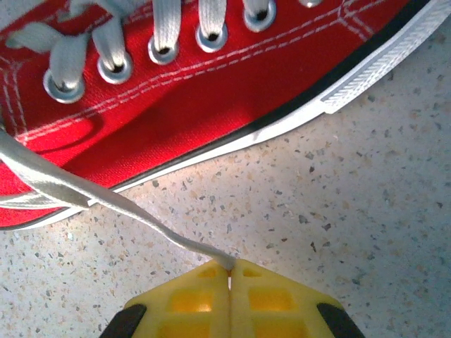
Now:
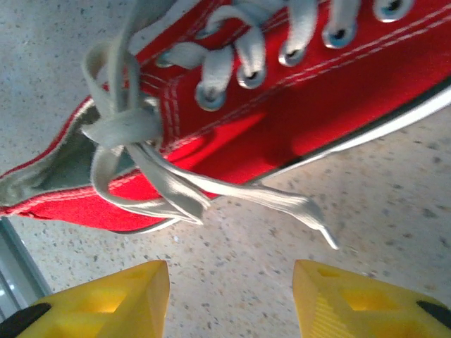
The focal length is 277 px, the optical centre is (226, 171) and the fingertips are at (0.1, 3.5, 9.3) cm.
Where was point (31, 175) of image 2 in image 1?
out of view
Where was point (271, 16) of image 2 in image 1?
[136, 8]
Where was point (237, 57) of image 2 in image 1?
[92, 47]
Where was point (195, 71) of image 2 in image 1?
[44, 56]
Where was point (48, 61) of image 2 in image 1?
out of view
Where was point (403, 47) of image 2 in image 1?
[269, 57]
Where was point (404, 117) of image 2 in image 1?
[274, 127]
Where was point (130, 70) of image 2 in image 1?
out of view
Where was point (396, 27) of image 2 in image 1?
[263, 37]
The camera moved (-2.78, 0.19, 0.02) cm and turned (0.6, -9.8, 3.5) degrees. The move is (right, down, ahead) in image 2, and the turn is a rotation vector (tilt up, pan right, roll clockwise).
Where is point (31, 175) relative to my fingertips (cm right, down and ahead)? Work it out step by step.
Match in image 1: out of view, so can't triangulate
Depth ≈ 11.8 cm
Right of the camera = (x − centre x) × depth ÷ focal length = (31 − 226) × 11.8 ÷ 277 = -8.3 cm
Down from the camera = (y − centre y) × depth ÷ focal length = (175 − 171) × 11.8 ÷ 277 = 0.2 cm
From the fingertips = (right, down, depth) − fingertips = (-8.3, 0.2, 11.8) − (0.1, 3.5, 9.3) = (-8.4, -3.3, 2.5) cm
Is that point where the fingertips would close? no
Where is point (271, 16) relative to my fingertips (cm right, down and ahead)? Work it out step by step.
Match in image 1: (136, 8)
Lens distortion: small
Corrected for the turn = (136, 8) rotated by (-0.6, 9.8, -3.5) degrees = (177, 23)
Shift in x = 177 − 271 = -94 px
Pixels from centre = 177 − 226 = -49 px
Depth = (focal length × move right − pixels from centre × move ahead) ÷ shift = (277 × (-2.78) − (-49) × 0.02) ÷ (-94) = (-770.06 − (-0.98)) ÷ (-94) = -769.08 ÷ (-94) = 8.2 cm
Right of the camera = (x − centre x) × depth ÷ focal length = (271 − 226) × 8.2 ÷ 277 = 1.3 cm
Down from the camera = (y − centre y) × depth ÷ focal length = (16 − 171) × 8.2 ÷ 277 = -4.6 cm
From the fingertips = (right, down, depth) − fingertips = (1.3, -4.6, 8.2) − (0.1, 3.5, 9.3) = (1.2, -8.1, -1.1) cm
Is that point where the fingertips would close? no
